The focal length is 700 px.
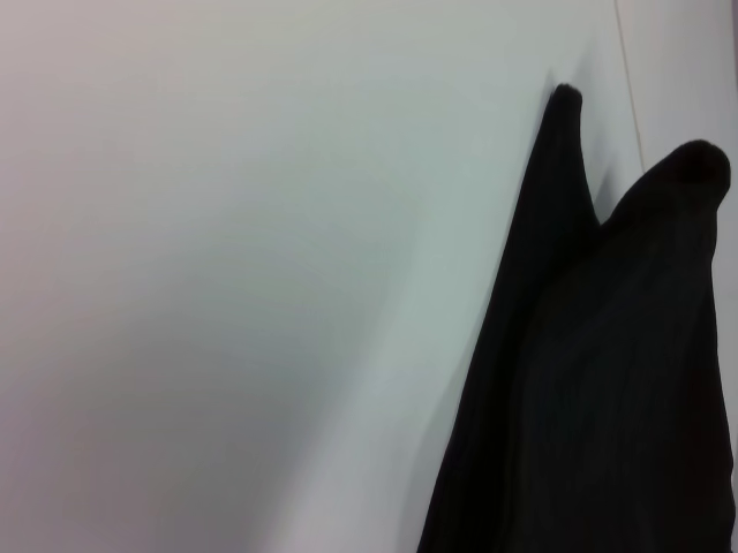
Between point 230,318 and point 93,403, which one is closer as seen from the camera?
point 93,403

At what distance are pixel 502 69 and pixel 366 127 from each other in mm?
95

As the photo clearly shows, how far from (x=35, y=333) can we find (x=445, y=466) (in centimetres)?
14.1

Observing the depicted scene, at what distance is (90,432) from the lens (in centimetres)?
10.3

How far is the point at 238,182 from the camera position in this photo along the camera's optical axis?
0.130m

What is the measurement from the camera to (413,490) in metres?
0.188

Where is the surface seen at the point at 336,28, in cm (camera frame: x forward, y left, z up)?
(15.7, 0.6, 5.6)

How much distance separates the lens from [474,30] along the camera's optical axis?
0.729 feet

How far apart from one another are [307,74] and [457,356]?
10.2 centimetres

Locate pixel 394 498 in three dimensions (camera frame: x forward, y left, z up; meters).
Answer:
(0.180, -0.008, -0.056)

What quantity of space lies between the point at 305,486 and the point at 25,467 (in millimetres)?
66

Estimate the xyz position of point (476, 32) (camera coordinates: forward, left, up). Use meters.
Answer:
(0.223, -0.036, 0.078)

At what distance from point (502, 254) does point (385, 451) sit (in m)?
0.096

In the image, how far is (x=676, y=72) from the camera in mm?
544

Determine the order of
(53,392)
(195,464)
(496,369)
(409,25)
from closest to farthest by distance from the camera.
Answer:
1. (53,392)
2. (195,464)
3. (409,25)
4. (496,369)

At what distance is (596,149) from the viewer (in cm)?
35.2

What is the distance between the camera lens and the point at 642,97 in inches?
17.36

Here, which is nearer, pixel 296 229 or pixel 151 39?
pixel 151 39

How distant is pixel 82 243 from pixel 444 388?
0.419 feet

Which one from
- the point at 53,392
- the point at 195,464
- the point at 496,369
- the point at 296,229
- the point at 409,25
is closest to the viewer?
the point at 53,392

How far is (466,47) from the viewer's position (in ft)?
0.712

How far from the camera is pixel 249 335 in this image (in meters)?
0.133

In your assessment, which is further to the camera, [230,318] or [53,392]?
[230,318]
